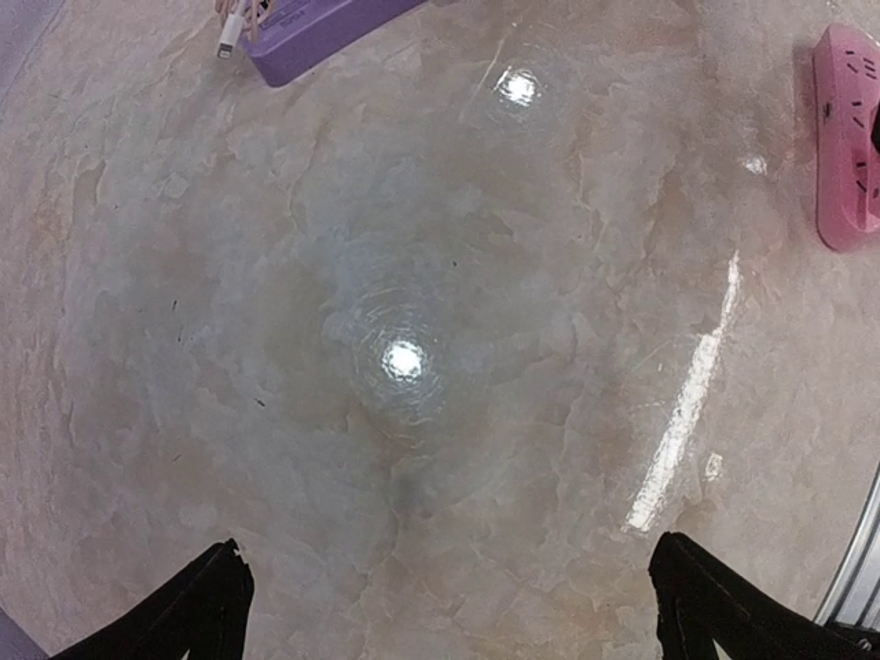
**Question:** In standard pixel coordinates, does the pink triangular socket block @ [850, 226] have a smaller x-coordinate than the white plug @ [234, 26]?
**Answer:** No

**Question:** If the white plug @ [234, 26] tows the pink triangular socket block @ [850, 226] behind it, which way is the pair heading in the image, left or right?
**Answer:** Left

**Question:** Cutting away the image from the bottom up, is the pink triangular socket block @ [850, 226] gone before the white plug @ [234, 26]?
**Answer:** Yes

